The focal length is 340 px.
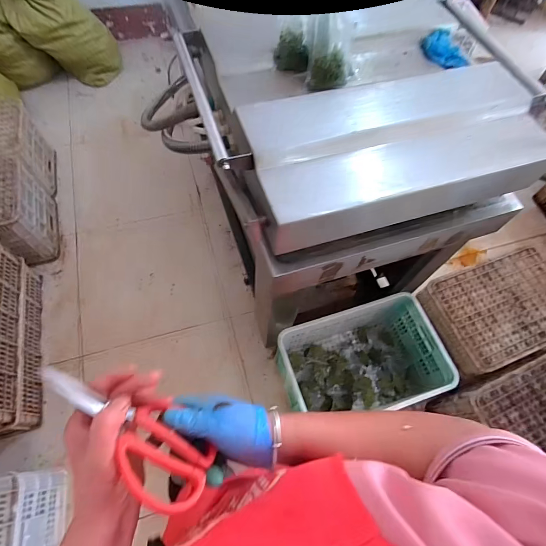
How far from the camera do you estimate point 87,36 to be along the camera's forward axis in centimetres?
203.7

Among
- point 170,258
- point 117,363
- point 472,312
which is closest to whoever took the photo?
point 472,312

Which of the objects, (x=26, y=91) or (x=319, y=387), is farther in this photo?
(x=26, y=91)

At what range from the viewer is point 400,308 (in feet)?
4.352

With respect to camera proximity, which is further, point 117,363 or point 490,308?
point 117,363

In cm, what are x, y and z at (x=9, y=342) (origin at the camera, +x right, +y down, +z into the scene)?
(-91.1, 24.0, 116.5)

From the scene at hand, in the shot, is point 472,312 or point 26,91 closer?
point 472,312

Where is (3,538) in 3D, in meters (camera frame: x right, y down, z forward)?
(-0.669, 0.658, 0.835)

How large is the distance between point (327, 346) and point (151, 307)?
79.0cm

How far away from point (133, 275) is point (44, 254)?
15.23 inches

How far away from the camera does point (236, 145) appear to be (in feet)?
2.404

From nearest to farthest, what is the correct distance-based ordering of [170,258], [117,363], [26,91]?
1. [117,363]
2. [170,258]
3. [26,91]

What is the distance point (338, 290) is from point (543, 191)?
134.2 centimetres

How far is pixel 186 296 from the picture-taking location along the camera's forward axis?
1.530 meters

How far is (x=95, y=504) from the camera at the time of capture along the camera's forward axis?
0.268 meters

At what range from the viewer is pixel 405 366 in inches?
53.75

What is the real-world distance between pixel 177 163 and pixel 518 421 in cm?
194.3

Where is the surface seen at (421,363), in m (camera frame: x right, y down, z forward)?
(0.573, 0.349, 1.303)

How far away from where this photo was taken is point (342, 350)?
140.6 cm

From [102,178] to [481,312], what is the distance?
1970 mm

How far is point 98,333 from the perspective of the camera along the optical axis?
142.6cm

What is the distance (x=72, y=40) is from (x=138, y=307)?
173.3cm

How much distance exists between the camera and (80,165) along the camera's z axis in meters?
1.884
